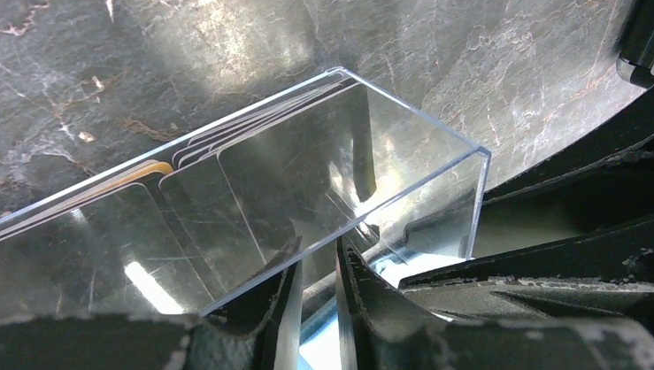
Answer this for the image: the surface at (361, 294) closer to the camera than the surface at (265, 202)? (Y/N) Y
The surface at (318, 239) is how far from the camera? 10 cm
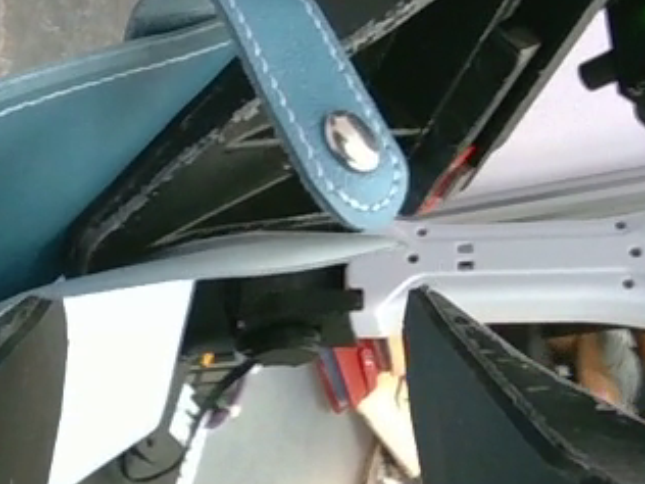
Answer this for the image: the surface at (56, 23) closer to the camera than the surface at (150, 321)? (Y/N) N
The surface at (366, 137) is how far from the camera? 12 cm
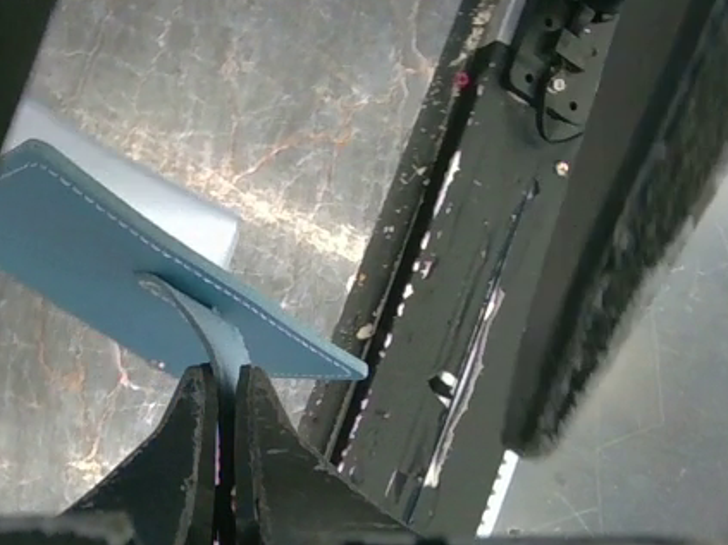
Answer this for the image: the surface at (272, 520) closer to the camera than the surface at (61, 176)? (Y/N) Y
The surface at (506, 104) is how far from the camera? 51 cm
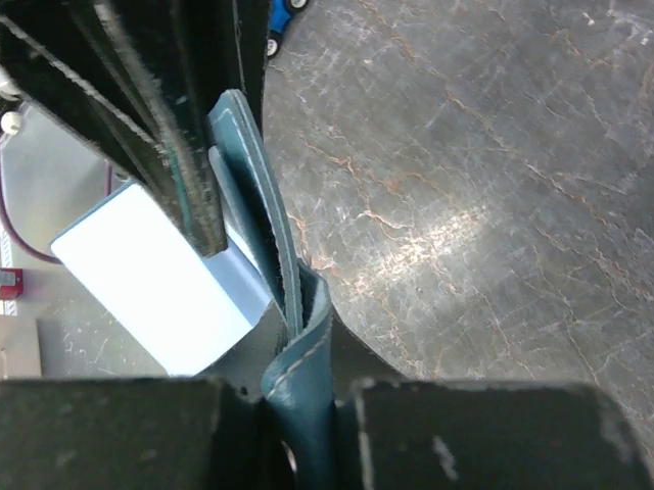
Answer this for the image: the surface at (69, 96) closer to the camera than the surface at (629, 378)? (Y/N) Y
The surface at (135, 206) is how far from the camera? 16 cm
